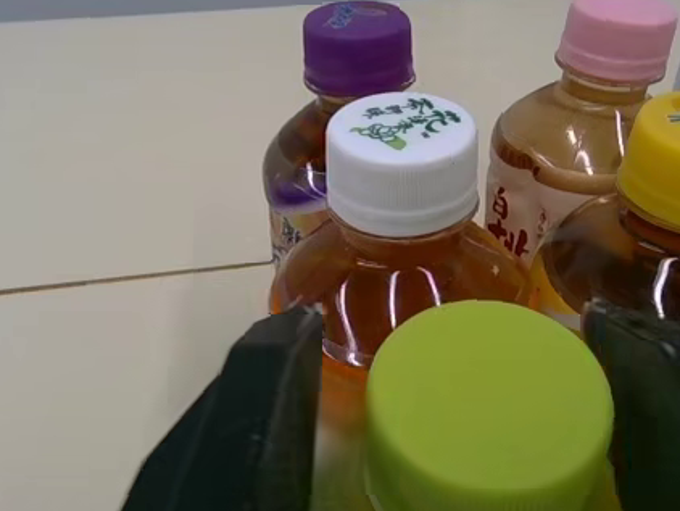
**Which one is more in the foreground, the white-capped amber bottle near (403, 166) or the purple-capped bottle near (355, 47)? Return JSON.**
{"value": "white-capped amber bottle"}

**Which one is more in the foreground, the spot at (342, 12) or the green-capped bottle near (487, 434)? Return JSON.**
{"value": "green-capped bottle near (487, 434)"}

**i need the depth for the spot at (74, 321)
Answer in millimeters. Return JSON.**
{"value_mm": 306}

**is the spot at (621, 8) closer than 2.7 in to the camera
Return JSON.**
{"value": false}

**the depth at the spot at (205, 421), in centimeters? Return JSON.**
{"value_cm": 6.9}

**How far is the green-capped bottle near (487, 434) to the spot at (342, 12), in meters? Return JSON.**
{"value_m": 0.134}

